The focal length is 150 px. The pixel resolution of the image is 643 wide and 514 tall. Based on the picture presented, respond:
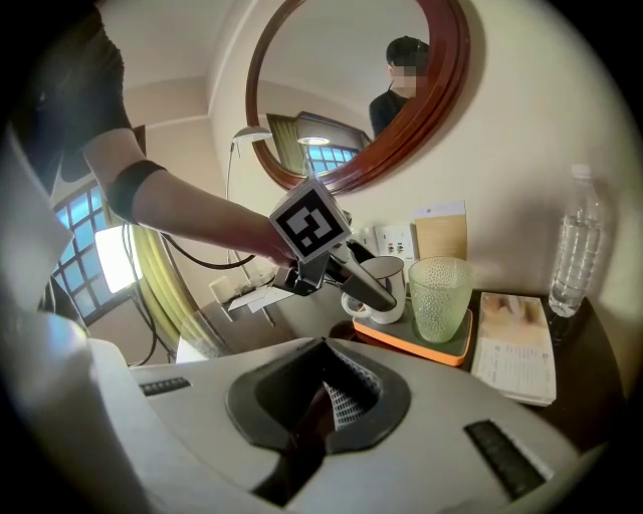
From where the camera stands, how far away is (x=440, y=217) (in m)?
0.245

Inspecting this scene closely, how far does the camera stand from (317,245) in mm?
154

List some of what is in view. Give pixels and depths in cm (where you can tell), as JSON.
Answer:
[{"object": "orange tray", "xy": [412, 341], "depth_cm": 17.9}, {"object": "ribbed green glass", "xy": [440, 296]}, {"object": "cup", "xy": [387, 279], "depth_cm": 18.9}]

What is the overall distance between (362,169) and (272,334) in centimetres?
41.4

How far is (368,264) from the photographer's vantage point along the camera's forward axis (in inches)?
9.57

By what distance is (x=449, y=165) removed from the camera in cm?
19.4

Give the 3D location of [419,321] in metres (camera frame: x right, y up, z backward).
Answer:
(0.125, -0.081, -0.173)

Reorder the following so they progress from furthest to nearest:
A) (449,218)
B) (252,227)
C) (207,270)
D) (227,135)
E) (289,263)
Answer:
1. (207,270)
2. (227,135)
3. (449,218)
4. (289,263)
5. (252,227)

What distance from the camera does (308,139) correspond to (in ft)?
1.243

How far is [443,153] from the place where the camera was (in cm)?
19.1

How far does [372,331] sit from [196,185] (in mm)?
1500

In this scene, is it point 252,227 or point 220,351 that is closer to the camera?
point 252,227

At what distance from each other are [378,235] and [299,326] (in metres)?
0.281

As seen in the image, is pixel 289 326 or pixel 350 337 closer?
pixel 350 337

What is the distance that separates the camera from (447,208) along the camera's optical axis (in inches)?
9.00

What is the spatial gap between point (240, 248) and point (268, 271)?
1.724 ft

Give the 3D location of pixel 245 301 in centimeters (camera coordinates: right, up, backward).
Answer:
(-29.1, -15.3, -51.1)

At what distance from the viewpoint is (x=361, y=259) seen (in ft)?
0.877
